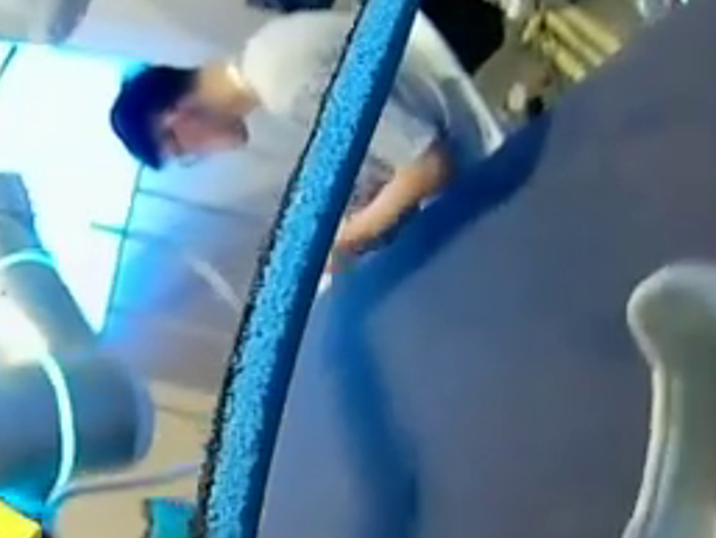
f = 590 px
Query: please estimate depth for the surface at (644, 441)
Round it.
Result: That's 29 centimeters.
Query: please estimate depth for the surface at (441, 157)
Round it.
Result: That's 107 centimeters.
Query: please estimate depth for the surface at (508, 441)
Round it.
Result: That's 41 centimeters.
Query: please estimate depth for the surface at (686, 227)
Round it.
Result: That's 31 centimeters.
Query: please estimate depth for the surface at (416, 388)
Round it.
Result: That's 57 centimeters.
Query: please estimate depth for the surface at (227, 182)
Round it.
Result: That's 220 centimeters.
